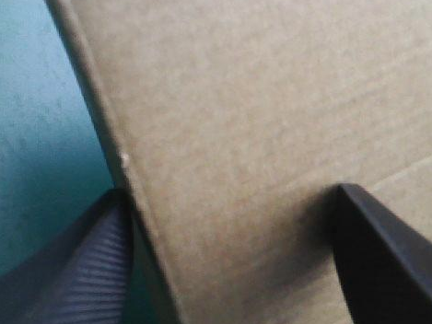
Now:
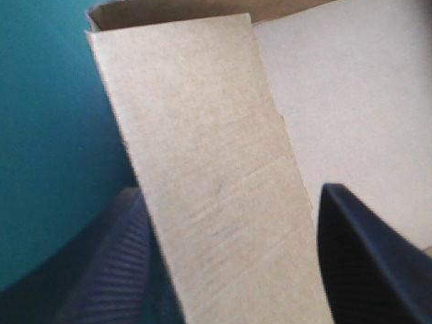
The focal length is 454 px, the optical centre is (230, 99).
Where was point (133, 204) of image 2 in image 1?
on the gripper
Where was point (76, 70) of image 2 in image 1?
out of view
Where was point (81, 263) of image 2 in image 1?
on the gripper
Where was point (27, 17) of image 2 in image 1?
out of view
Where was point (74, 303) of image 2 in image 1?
on the gripper
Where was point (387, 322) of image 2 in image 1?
on the gripper
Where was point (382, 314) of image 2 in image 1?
on the gripper
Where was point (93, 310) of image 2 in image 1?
on the gripper
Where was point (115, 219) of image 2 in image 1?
on the gripper
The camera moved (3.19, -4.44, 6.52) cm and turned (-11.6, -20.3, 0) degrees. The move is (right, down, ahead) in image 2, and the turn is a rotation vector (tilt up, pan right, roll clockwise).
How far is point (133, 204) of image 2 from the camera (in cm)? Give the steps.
In image 1: it moves with the camera, so can't triangulate
Depth by eye: about 10.4 cm
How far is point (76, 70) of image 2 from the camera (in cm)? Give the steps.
In image 1: out of view, so can't triangulate
Depth by eye: about 28.7 cm
